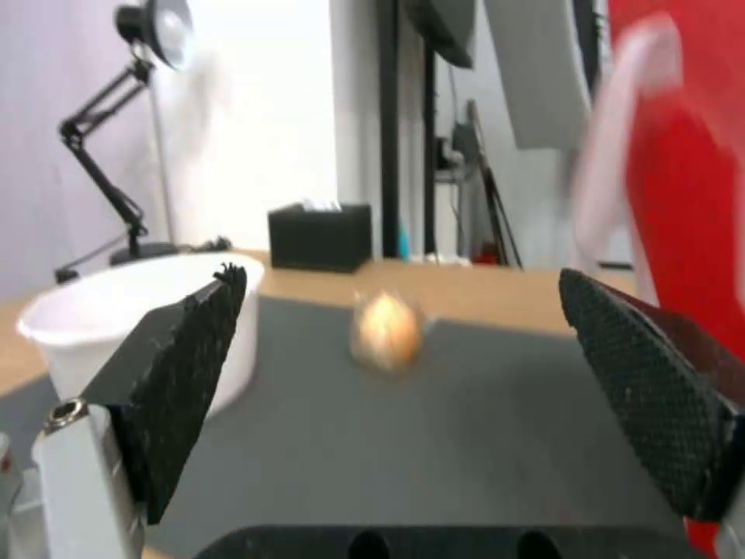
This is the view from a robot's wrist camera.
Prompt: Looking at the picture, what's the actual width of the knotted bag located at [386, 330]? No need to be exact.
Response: 9 cm

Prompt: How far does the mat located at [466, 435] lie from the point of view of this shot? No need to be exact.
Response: 37 cm

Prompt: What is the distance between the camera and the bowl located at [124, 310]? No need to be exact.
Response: 48 cm

